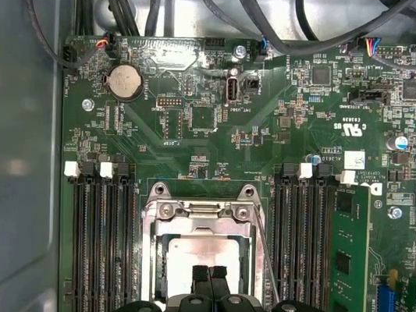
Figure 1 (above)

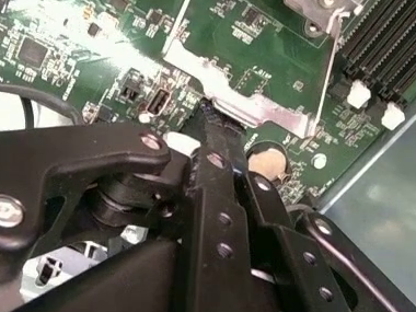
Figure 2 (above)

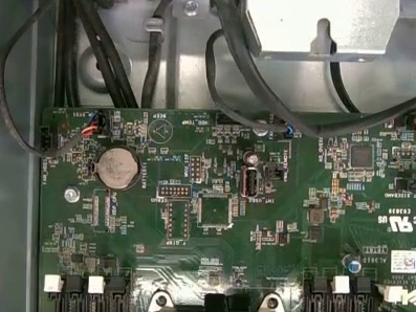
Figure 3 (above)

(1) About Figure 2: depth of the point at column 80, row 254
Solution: Roughly 16.0 centimetres.
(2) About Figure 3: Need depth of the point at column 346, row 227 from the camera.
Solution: Roughly 21.1 centimetres.
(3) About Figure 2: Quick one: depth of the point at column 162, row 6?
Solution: Roughly 18.2 centimetres.
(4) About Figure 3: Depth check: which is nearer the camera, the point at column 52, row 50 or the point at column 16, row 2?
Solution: The point at column 16, row 2.
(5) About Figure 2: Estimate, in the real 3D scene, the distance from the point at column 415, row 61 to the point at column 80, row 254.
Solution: Roughly 16.4 centimetres.
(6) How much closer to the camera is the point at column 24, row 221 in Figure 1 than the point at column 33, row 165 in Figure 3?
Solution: 5.0 centimetres.
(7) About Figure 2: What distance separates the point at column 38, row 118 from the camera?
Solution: Roughly 21.9 centimetres.
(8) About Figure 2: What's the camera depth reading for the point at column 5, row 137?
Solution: Roughly 8.4 centimetres.
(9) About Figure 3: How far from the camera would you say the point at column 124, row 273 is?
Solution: Roughly 20.8 centimetres.
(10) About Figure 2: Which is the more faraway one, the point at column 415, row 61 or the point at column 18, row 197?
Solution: The point at column 415, row 61.
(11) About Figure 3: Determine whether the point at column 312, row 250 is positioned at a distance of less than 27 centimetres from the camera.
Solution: Yep.
